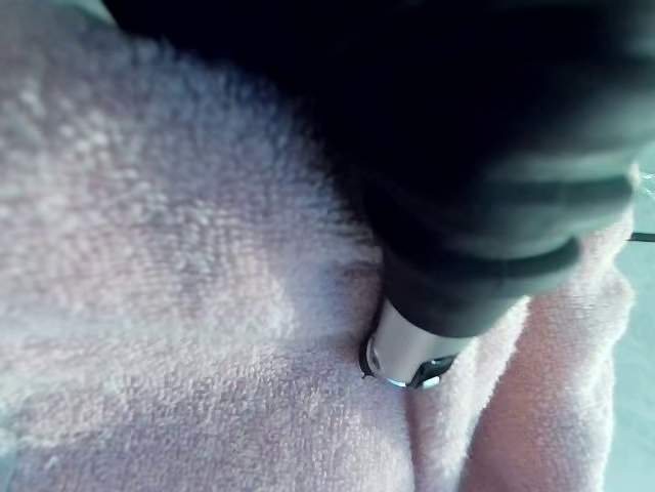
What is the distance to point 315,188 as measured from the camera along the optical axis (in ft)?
0.288

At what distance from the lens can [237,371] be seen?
3.53 inches

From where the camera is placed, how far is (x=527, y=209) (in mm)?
63

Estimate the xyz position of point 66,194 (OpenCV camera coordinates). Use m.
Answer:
(-0.066, -0.015, 0.075)

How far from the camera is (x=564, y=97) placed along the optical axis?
0.048 meters

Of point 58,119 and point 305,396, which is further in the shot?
point 305,396

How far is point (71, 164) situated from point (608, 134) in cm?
11.0

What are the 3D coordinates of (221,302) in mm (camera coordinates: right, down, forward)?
(-36, 15, 96)

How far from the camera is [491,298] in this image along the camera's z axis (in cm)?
8.3

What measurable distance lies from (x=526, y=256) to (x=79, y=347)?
128 millimetres

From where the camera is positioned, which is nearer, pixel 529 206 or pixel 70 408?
pixel 529 206

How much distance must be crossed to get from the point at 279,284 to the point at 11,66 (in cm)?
7.7

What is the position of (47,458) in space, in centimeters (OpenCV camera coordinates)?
(-8.7, 6.1, 9.2)

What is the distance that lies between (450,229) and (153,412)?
0.311 feet

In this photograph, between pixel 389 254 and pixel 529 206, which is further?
pixel 389 254

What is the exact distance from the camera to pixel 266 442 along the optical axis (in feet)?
0.292

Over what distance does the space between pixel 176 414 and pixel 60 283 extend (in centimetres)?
4.6

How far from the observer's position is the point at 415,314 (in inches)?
3.65

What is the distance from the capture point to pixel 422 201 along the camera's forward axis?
70mm

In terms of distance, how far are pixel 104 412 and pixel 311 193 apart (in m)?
0.089

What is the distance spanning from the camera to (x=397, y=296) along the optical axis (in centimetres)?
9.4
